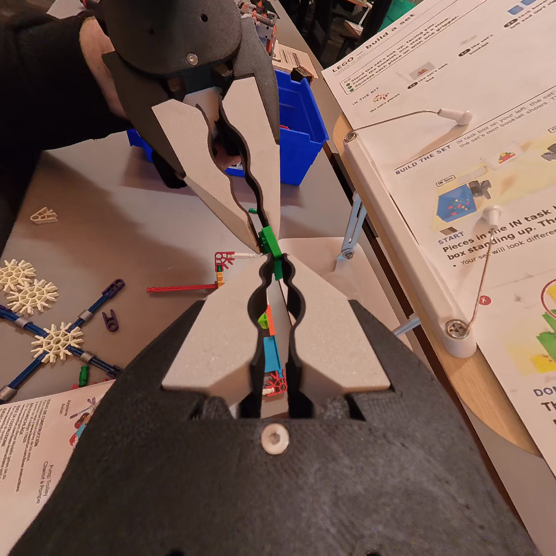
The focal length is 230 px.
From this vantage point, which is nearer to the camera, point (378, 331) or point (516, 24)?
point (378, 331)

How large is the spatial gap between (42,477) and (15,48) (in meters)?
0.339

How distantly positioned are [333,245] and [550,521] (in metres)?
0.420

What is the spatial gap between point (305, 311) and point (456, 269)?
0.139m

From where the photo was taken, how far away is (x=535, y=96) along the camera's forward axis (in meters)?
0.174

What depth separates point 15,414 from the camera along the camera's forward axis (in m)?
0.180

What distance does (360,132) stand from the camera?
242 millimetres

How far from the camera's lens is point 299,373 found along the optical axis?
72mm

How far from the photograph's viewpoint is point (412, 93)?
22.8 centimetres

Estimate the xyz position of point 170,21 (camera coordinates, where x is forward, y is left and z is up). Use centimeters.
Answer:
(12.8, 5.9, 14.1)

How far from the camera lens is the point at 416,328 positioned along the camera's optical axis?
0.360m

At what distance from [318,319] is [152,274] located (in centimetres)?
26.5

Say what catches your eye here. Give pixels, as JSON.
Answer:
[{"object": "blue bin", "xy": [298, 132]}]

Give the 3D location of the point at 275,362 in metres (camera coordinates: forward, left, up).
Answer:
(0.267, 0.003, -0.097)

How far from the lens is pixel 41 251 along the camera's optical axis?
0.266 metres

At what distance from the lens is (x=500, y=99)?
0.611ft

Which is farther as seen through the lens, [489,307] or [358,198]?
[358,198]

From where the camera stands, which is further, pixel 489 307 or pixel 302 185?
pixel 302 185
